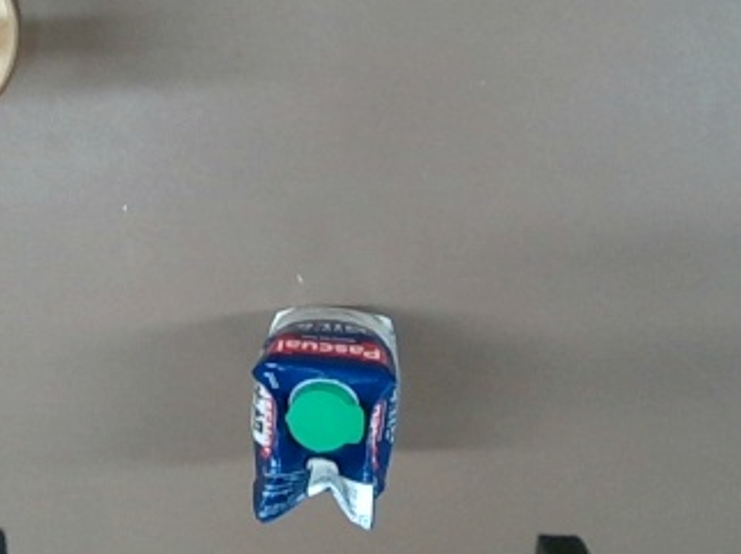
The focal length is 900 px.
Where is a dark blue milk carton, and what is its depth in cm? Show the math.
Location: (327, 378)
Edges: (254, 413), (394, 419)
Apparent span = √((394 - 254)² + (419 - 413)²) = 140 px
Actual span ≈ 6.8 cm
Distance = focal length · actual span / apparent span = 900 · 6.8 / 140 = 43.7 cm
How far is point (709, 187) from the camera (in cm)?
58.4
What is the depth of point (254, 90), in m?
0.582
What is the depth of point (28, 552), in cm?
61.5
